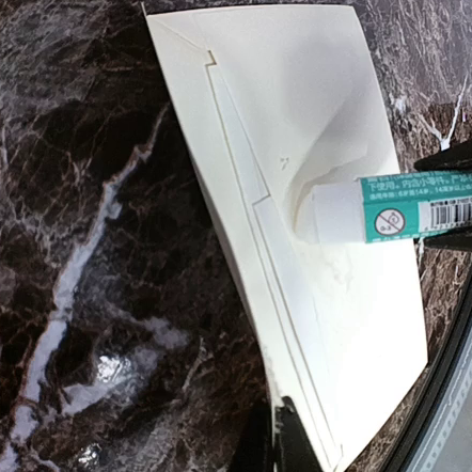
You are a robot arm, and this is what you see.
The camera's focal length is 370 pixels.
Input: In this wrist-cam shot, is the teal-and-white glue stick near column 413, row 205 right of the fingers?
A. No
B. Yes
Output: B. Yes
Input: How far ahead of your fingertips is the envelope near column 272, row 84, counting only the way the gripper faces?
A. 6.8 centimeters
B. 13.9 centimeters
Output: A. 6.8 centimeters
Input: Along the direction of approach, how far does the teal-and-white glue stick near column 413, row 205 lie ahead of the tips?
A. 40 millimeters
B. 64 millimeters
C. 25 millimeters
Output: A. 40 millimeters
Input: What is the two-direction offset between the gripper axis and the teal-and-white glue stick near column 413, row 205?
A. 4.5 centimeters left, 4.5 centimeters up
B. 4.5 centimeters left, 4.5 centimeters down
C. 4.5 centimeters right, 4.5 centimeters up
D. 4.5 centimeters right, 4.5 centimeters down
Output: C. 4.5 centimeters right, 4.5 centimeters up
